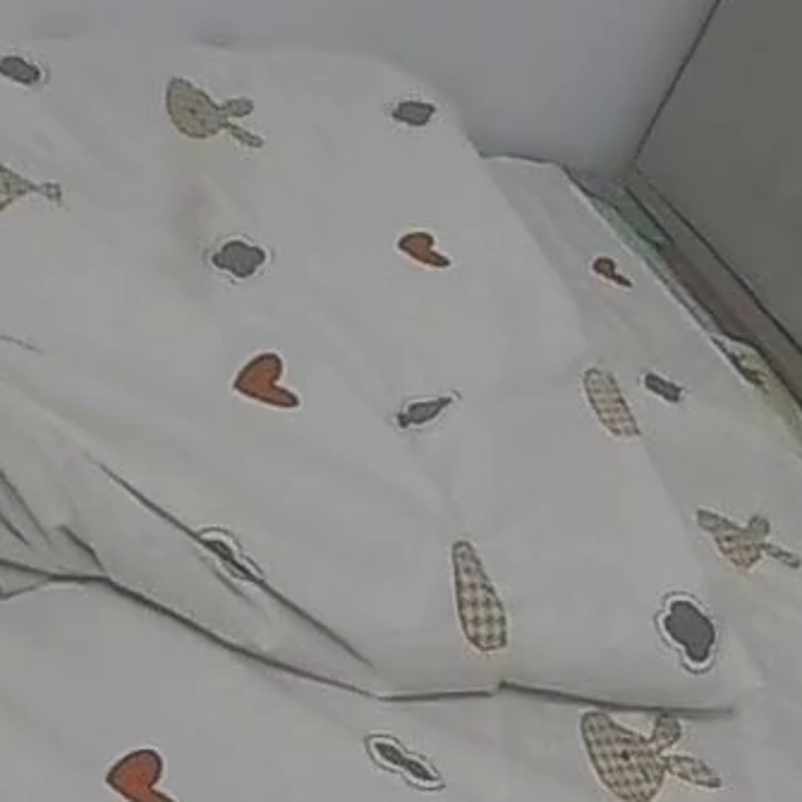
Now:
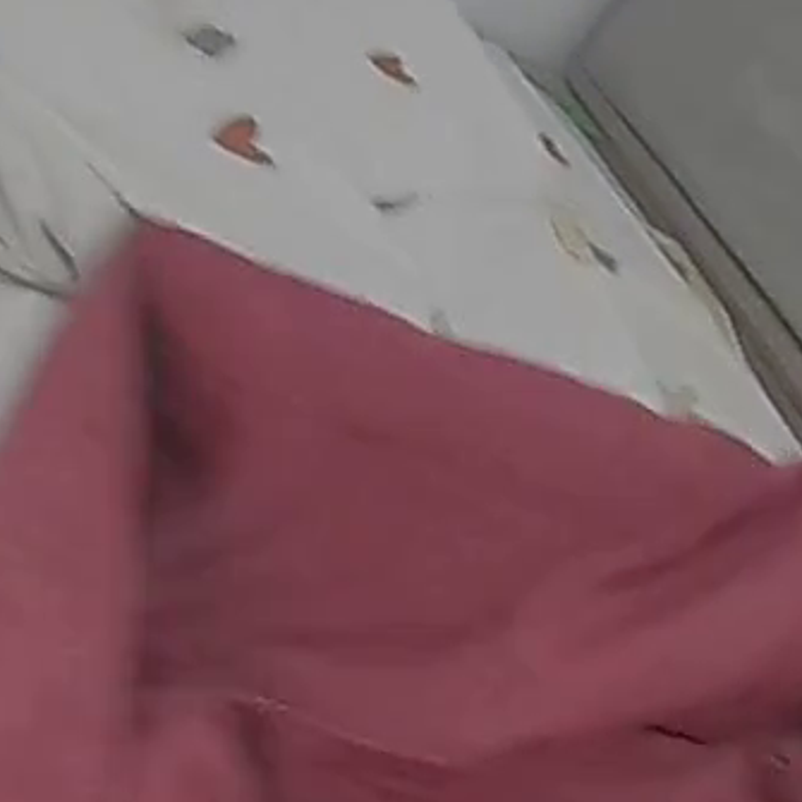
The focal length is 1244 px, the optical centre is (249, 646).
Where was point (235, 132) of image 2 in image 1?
[259, 376]
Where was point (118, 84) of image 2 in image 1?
[136, 357]
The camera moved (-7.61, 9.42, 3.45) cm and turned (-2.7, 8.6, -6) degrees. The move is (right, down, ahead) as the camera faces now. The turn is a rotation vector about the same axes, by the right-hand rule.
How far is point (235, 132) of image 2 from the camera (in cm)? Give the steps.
Match in image 1: (259, 376)
Lens distortion: too large to triangulate
Depth by eye ≈ 67.6 cm
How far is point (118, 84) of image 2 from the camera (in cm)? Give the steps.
Match in image 1: (136, 357)
Lens distortion: too large to triangulate
Depth by eye ≈ 64.7 cm
